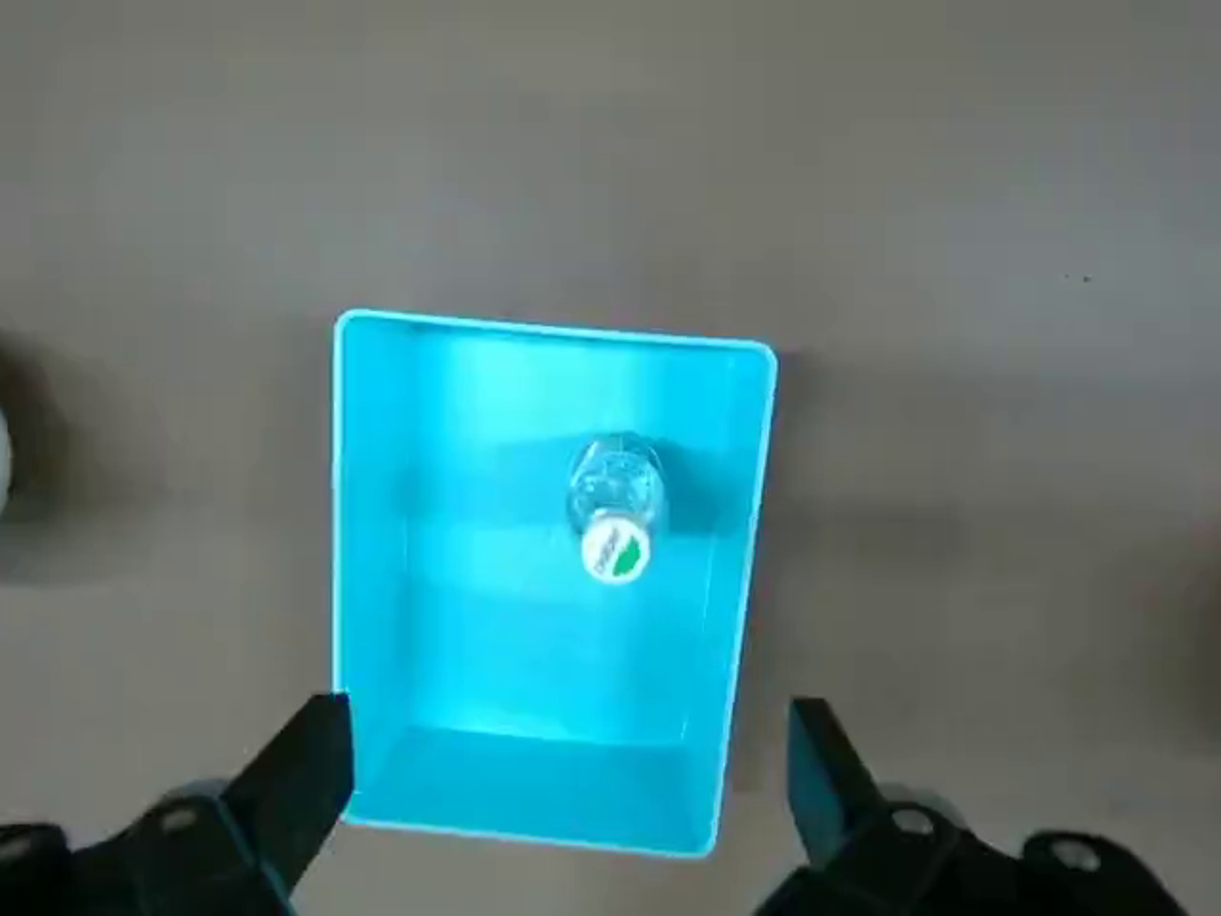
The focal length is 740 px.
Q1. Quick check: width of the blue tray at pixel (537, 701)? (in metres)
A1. approx. 0.242 metres

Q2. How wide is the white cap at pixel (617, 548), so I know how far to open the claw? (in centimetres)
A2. approx. 3.1 centimetres

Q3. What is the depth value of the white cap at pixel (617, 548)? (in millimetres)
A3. approx. 349 millimetres

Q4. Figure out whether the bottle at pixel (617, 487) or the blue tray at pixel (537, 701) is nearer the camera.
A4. the bottle

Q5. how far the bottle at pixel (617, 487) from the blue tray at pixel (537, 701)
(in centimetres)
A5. approx. 23.4 centimetres

